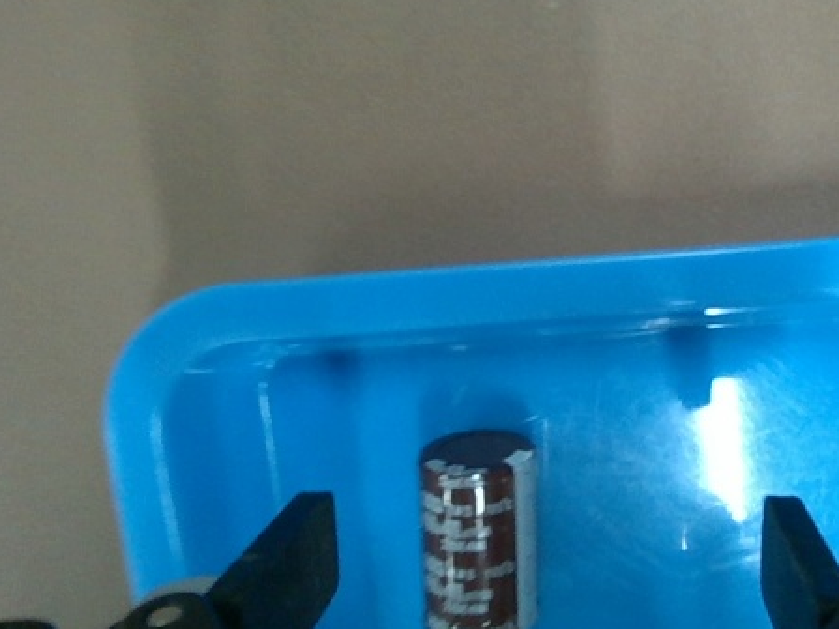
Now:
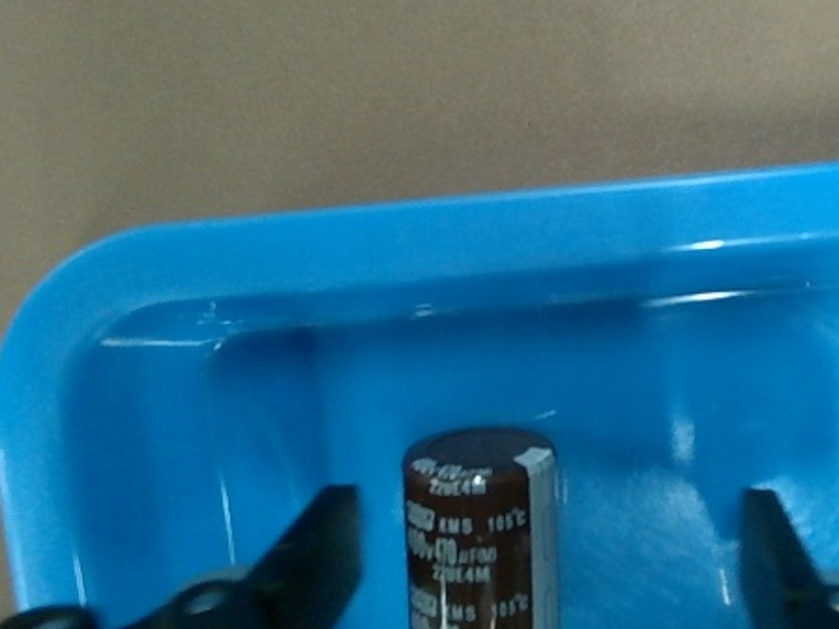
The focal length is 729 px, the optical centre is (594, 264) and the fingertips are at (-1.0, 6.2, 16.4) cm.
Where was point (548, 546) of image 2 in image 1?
[529, 525]
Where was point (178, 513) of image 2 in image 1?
[242, 491]
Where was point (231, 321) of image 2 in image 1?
[282, 347]
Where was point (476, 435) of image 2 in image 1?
[477, 438]
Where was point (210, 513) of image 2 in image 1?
[266, 492]
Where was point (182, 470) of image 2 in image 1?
[245, 459]
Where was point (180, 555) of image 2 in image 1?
[243, 521]
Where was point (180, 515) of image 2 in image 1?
[244, 493]
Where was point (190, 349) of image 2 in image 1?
[252, 368]
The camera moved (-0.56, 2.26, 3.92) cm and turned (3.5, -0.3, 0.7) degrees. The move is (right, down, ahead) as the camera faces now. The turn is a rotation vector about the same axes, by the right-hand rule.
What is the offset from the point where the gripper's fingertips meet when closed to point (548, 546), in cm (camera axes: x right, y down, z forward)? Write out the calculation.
Same point in image 1: (529, 525)
Lens distortion: small
With the camera's turn undone = (529, 525) rotated by (-3.5, 0.3, -0.7) degrees = (535, 577)
Parallax in y = 577 - 546 = 31 px
Pixels from centre = 577 - 264 = 313 px
Depth = (focal length · move down - pixels from centre · move ahead) / parallax = (729 · 2.26 - 313 · 3.92) / 31 = (1647.54 - 1226.96) / 31 = 420.58 / 31 = 13.6 cm
Right of the camera = (x - centre x) · depth / focal length = (548 - 594) · 13.6 / 729 = -0.9 cm
Down from the camera = (y - centre y) · depth / focal length = (546 - 264) · 13.6 / 729 = 5.3 cm
Offset = (right, down, depth) - fingertips = (-0.9, 5.3, 13.6) - (-1.0, 6.2, 16.4) = (0.1, -0.9, -2.8) cm
Would closing now pinch that exact spot? maybe
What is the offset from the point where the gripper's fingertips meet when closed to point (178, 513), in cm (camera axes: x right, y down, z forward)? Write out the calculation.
Same point in image 1: (242, 491)
Lens distortion: small
With the camera's turn undone = (242, 491) rotated by (-3.5, 0.3, -0.7) degrees = (242, 545)
Parallax in x = 242 - 178 = 64 px
Pixels from centre = 242 - 594 = -352 px
Depth = (focal length · move right - pixels from centre · move ahead) / parallax = (729 · (-0.56) - (-352) · 3.92) / 64 = (-408.24 - (-1379.84)) / 64 = 971.6 / 64 = 15.2 cm
Right of the camera ≈ -8.8 cm
Down from the camera ≈ 5.3 cm
Offset = (right, down, depth) - fingertips = (-8.8, 5.3, 15.2) - (-1.0, 6.2, 16.4) = (-7.8, -0.9, -1.2) cm
Would closing now pinch that exact spot? no
